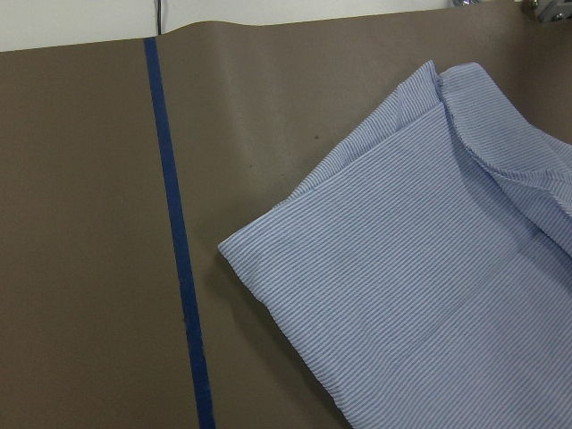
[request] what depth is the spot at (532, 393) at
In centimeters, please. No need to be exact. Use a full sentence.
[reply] The spot at (532, 393) has a depth from the camera of 29 centimeters.
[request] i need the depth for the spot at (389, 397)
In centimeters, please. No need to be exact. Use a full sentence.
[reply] Measured from the camera, the spot at (389, 397) is 27 centimeters away.
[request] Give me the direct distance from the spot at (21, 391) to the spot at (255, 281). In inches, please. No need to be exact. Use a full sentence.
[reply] From the spot at (21, 391) to the spot at (255, 281) it is 6 inches.
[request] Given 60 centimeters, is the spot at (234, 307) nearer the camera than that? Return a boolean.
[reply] true
